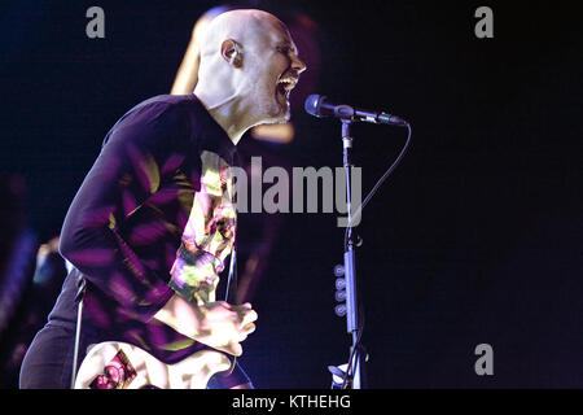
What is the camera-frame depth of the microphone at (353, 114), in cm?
714.8
